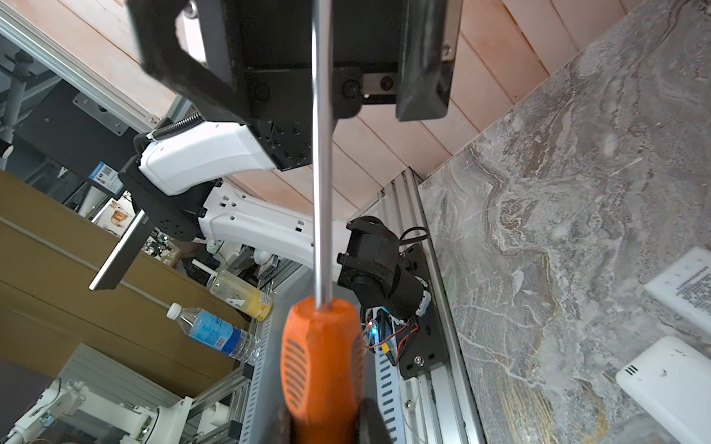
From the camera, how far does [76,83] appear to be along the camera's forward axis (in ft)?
1.91

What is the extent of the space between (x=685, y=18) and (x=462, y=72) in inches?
10.69

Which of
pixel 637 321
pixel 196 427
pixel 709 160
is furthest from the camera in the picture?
pixel 196 427

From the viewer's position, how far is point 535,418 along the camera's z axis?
0.32 m

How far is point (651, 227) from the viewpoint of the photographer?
0.35 meters

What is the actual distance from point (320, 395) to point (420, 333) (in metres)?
0.41

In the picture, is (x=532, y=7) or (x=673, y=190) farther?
(x=532, y=7)

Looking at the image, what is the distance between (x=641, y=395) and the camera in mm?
271

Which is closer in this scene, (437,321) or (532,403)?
(532,403)

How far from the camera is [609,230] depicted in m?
0.37

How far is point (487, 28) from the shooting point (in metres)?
0.59

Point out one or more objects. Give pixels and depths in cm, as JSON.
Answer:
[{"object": "screwdriver", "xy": [321, 350], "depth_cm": 7.1}]

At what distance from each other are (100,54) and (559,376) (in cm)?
82.2

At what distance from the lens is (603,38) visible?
0.53m

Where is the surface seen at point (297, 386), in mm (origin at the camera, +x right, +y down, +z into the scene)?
(-13, 34, 73)

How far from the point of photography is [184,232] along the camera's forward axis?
0.41 metres

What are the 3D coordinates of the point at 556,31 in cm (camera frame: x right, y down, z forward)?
(32.4, -29.2, 59.8)

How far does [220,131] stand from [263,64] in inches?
6.48
